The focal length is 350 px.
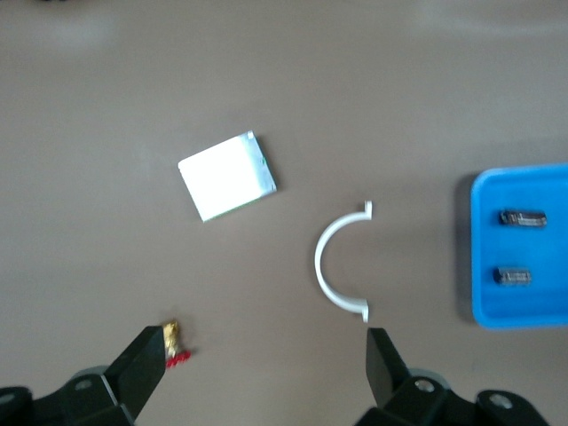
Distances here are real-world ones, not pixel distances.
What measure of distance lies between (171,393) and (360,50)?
2.260ft

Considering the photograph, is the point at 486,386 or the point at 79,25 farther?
the point at 486,386

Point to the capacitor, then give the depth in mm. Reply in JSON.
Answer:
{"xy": [523, 219], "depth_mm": 549}

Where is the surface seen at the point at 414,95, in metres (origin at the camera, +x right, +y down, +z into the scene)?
(0.207, -0.198, 0.558)

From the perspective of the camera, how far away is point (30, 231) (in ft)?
1.980

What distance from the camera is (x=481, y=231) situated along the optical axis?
57.9cm

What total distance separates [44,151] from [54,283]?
0.235 metres

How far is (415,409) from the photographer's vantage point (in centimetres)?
9.3

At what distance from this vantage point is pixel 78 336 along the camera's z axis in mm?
625

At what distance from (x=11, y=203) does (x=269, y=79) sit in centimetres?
49.8

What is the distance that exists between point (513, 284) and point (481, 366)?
0.158 m

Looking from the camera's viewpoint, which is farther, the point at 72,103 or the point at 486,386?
the point at 486,386

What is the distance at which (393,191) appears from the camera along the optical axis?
1.894ft

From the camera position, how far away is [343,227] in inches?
23.12

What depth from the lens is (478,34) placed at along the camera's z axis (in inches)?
21.40

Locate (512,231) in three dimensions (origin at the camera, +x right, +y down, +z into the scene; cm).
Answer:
(38.2, 2.4, 57.7)

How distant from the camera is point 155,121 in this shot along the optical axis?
0.574 meters
